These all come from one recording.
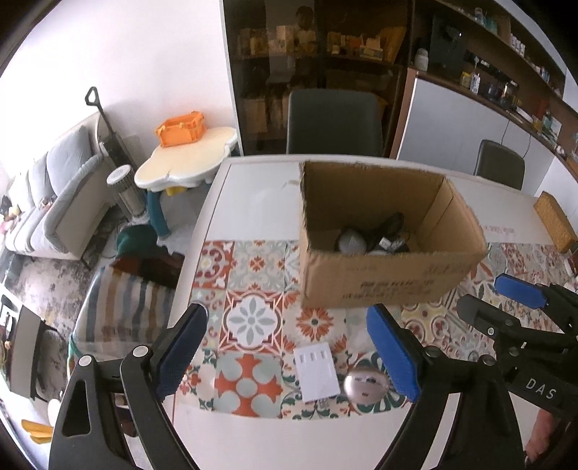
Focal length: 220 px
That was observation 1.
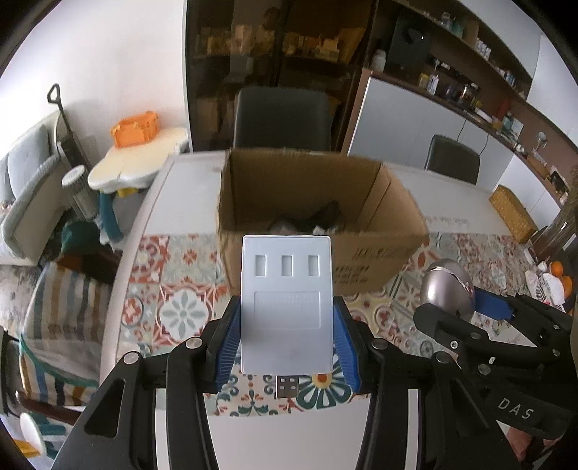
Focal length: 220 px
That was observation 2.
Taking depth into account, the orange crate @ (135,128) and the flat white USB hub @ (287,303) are 1413 millimeters apart.
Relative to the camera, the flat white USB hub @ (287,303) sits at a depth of 109 millimeters.
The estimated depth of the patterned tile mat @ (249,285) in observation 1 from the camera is 342 millimeters.
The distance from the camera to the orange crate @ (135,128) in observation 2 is 943 millimeters.
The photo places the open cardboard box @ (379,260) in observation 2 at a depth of 246 millimeters.
